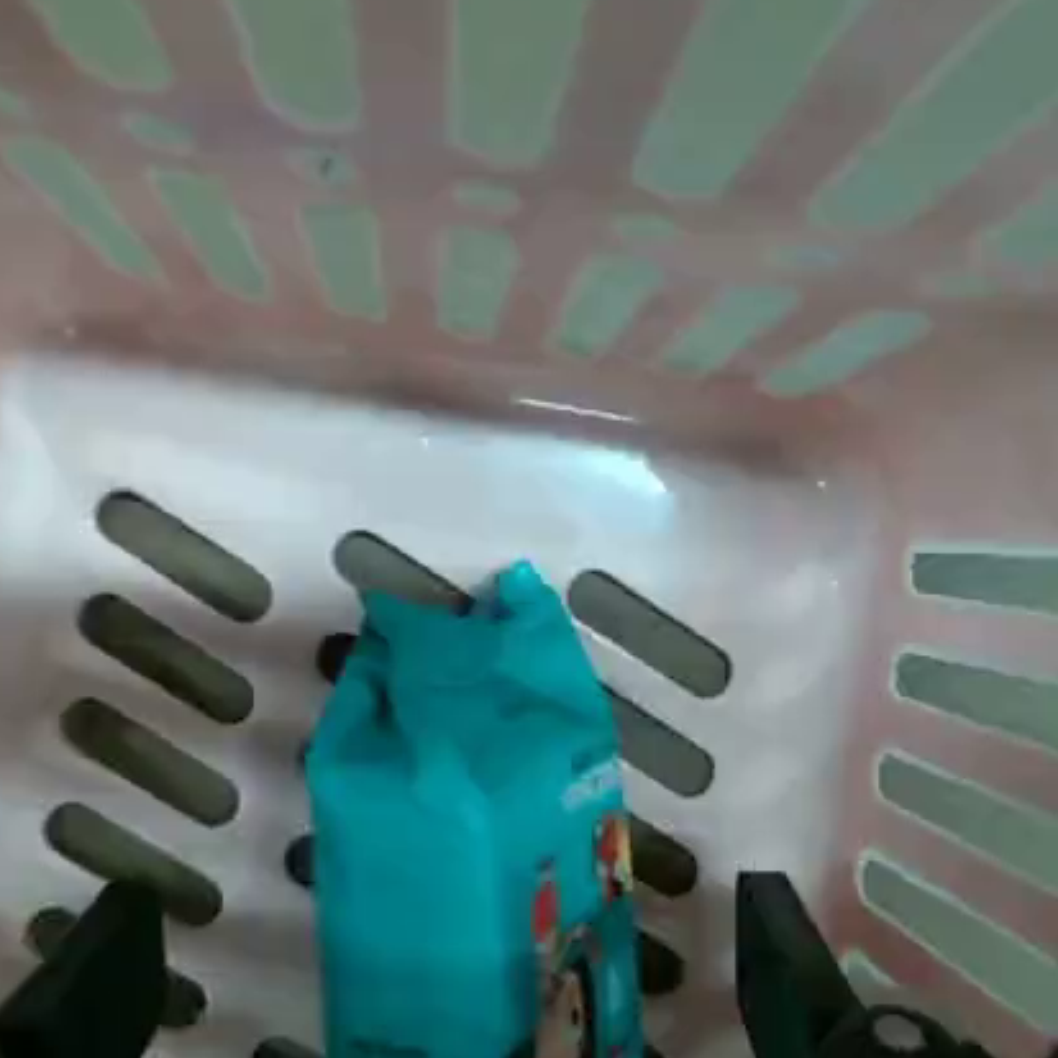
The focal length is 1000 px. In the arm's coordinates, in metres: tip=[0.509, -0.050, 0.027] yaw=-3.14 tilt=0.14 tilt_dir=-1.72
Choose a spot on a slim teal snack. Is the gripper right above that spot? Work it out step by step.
Slim teal snack: at (457, 905)
Spot straight below the gripper: (459, 884)
Offset right in the picture ~ 0.000 m
Offset up in the picture ~ 0.007 m, ignoring height (the point only appears below the landing spot because of the viewpoint)
Picture right, in the arm's axes = (cos(yaw), sin(yaw)) = (cos(-3.14), sin(-3.14)) = (-1.000, -0.002)
Picture up, in the arm's axes = (-sin(yaw), cos(yaw)) = (0.002, -1.000)
Move = offset right * picture right + offset up * picture up = 0.000 * (-1.000, -0.002) + 0.007 * (0.002, -1.000) = (0.000, -0.007) m
Target = tip + move = (0.509, -0.050) + (0.000, -0.007) = (0.509, -0.057) m
Length of the move = sqrt(0.000**2 + (-0.007)**2) = 0.007 m
Lined up (within 0.02 m)? 0.007 < 0.02, so yes
